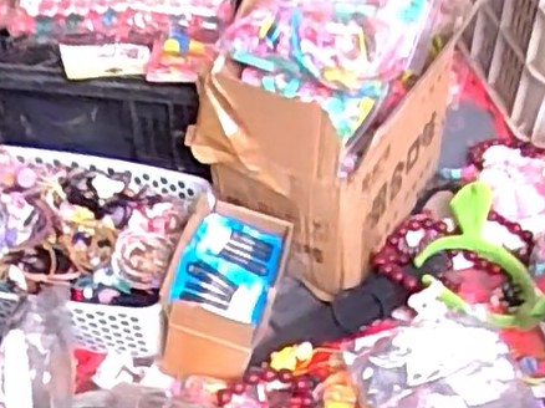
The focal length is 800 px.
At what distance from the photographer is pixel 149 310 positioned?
0.740 m

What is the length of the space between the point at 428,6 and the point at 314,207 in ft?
0.715

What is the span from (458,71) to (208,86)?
51.6 cm

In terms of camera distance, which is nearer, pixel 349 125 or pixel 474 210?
pixel 349 125

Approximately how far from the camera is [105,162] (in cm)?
90.5

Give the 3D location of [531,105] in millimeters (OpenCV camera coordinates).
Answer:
(331, -126, 1006)

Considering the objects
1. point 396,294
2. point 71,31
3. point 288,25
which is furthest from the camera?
point 71,31

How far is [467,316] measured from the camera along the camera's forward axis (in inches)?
29.42

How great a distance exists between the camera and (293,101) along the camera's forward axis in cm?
70.7

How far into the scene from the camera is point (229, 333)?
71.4cm

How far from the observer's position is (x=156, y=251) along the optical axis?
2.573 ft

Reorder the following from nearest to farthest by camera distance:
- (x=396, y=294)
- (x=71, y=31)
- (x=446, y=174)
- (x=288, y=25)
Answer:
1. (x=288, y=25)
2. (x=396, y=294)
3. (x=71, y=31)
4. (x=446, y=174)

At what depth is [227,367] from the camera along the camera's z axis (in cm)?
74.9

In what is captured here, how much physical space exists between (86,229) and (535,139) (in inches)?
23.42

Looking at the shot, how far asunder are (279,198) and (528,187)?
1.034 ft

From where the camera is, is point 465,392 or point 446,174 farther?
point 446,174

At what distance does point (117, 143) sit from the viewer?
0.899 metres

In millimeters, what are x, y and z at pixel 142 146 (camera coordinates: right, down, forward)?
(-145, -65, 896)

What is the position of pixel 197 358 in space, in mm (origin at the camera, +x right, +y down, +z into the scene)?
(-71, 147, 757)

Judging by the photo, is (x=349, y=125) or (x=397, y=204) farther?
(x=397, y=204)

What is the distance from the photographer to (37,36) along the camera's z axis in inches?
34.84

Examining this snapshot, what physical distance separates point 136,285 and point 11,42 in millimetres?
323

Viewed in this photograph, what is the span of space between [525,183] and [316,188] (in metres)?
0.301
